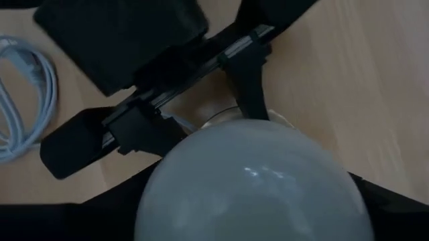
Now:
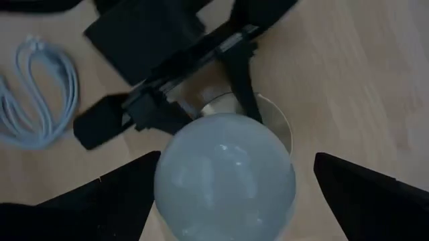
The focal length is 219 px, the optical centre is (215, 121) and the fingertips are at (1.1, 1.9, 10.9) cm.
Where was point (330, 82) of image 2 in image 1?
[339, 105]
